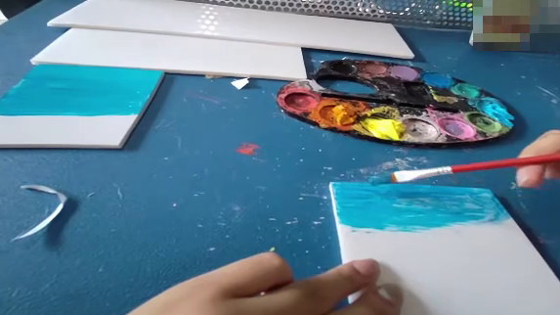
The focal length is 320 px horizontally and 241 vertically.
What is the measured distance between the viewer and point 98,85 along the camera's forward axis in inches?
10.06

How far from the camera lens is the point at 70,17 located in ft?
1.049

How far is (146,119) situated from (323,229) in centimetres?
15.9

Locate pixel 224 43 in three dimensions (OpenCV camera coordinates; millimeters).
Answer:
(-61, -164, 324)

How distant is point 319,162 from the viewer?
0.227 meters

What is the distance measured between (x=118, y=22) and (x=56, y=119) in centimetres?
19.0

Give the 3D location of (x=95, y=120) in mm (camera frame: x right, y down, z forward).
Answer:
(-128, -35, 227)

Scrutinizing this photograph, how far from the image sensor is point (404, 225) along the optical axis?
0.195 m

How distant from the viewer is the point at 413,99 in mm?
280

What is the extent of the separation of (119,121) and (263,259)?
164 millimetres

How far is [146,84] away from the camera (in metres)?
0.262

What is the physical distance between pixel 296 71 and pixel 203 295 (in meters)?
0.245

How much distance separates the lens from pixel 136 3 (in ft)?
1.190

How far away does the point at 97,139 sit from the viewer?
21.7 cm

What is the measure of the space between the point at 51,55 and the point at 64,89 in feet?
0.218

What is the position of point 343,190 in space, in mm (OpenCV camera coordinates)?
(40, 26, 207)

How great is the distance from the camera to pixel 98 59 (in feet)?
0.912

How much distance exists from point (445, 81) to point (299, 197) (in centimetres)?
23.5
